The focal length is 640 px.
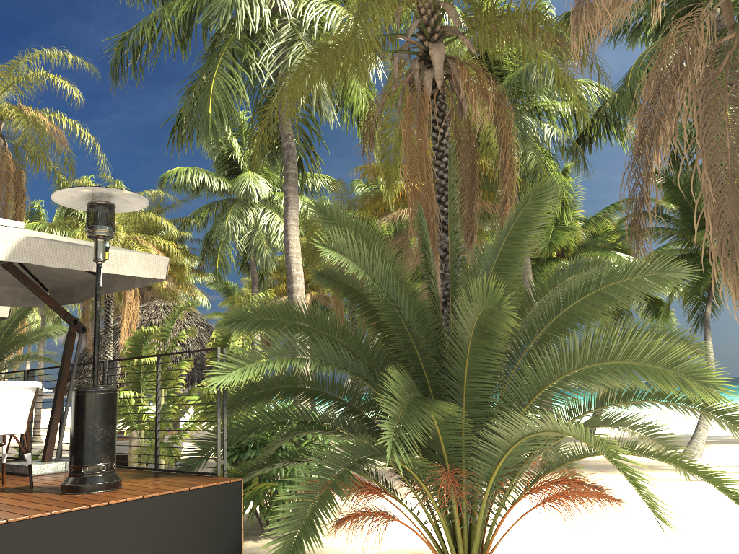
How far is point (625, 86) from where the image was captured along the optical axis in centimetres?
1687

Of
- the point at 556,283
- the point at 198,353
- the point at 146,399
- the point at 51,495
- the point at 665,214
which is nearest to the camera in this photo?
the point at 51,495

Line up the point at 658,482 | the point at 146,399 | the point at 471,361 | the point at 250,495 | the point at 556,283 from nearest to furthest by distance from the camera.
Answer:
the point at 471,361 < the point at 556,283 < the point at 250,495 < the point at 146,399 < the point at 658,482

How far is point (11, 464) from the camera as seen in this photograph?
577cm

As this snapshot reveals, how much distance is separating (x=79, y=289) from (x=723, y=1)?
302 inches

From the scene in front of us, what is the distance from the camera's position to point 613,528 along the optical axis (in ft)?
36.8

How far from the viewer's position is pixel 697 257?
26.9 m

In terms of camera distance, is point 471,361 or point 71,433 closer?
point 71,433

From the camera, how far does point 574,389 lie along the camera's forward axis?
215 inches

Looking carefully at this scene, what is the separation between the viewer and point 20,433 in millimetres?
4758

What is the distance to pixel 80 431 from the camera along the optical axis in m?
4.46

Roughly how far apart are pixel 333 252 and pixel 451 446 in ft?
7.52

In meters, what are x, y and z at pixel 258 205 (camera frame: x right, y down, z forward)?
(-5.60, -2.97, 32.32)

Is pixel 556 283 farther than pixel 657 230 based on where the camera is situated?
No

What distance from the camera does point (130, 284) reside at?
6.22m

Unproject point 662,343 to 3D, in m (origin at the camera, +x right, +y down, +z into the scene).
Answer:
(2.96, 0.79, 6.46)

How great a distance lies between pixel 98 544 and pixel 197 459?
1.64 m

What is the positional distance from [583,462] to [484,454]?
54.5 feet

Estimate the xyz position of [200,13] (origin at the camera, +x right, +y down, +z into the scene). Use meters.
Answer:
(-4.01, -5.97, 15.18)

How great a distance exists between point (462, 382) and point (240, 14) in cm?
901

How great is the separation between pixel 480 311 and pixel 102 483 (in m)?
2.96

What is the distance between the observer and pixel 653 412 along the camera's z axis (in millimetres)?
50187

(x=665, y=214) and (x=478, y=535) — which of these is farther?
(x=665, y=214)
